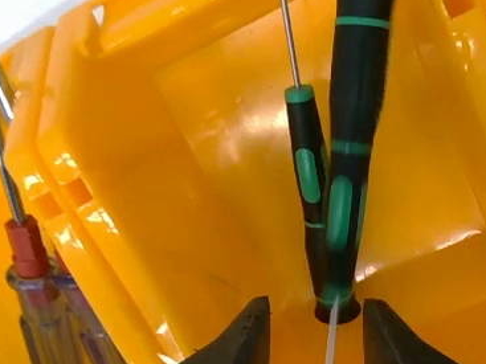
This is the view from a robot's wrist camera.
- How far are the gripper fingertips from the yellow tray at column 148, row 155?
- about 80 millimetres
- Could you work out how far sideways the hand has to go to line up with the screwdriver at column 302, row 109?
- left: 4 millimetres
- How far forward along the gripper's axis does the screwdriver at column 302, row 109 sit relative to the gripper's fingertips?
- about 68 millimetres
